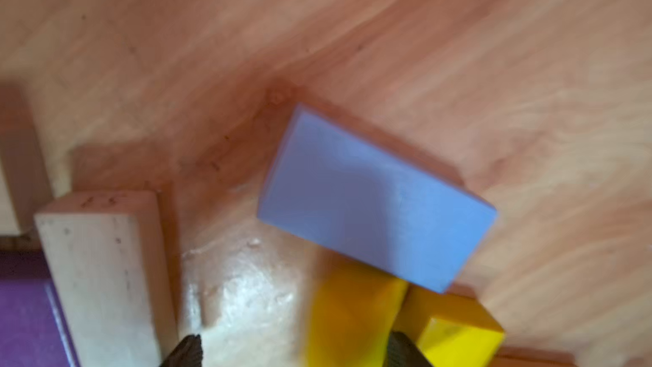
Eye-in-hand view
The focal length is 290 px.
The yellow block at [452, 328] won't move. To reach it, does the plain wood block at [99, 229] go up or down in the image?
Answer:
Down.
To get the purple block at [351, 197] onto the yellow block at [452, 328], is the required image direction down or up?
Answer:
Down.
Versus the purple block at [351, 197], is the yellow block at [452, 328] further right or further left in the image?
Answer:
Right.
The yellow block at [452, 328] is the destination. Which way should the plain wood block at [99, 229] be pushed: left or right?
Answer:
Right.
In this gripper camera view, is the purple block at [351, 197] too wide to fit between fingers that open to 60 mm? Answer yes or no.
Answer:
No.
